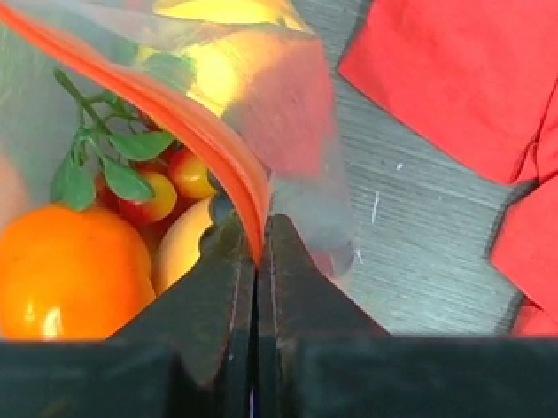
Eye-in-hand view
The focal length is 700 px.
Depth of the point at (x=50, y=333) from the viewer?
roughly 10.1 inches
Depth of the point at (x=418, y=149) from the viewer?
roughly 14.4 inches
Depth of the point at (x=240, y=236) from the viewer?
roughly 5.0 inches
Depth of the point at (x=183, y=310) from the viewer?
roughly 3.7 inches
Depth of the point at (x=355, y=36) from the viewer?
roughly 14.3 inches
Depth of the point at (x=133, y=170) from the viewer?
roughly 11.4 inches
